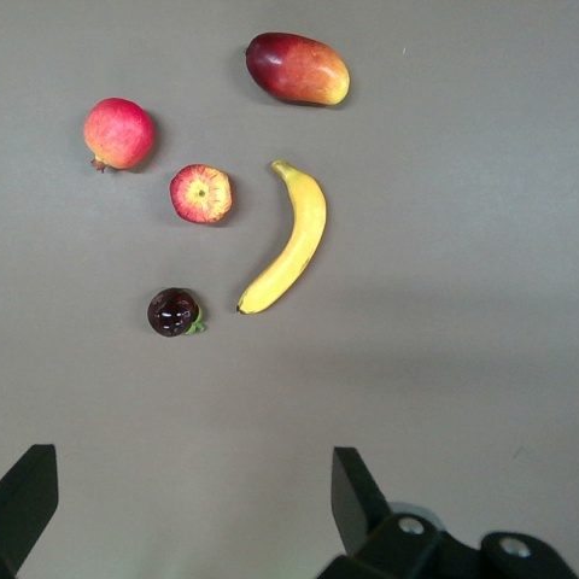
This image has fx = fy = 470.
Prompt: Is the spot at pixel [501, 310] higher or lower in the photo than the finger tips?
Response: higher

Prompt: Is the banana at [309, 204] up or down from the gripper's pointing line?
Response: up

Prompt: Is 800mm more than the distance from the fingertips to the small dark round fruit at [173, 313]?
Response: yes

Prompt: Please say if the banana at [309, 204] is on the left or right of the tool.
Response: right

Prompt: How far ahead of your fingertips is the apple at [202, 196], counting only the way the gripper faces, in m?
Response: roughly 0.376m

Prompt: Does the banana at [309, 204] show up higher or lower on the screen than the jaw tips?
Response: higher

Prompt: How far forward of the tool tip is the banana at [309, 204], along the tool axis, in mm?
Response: roughly 393mm

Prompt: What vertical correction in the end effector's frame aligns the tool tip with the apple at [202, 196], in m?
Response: 0.141m up

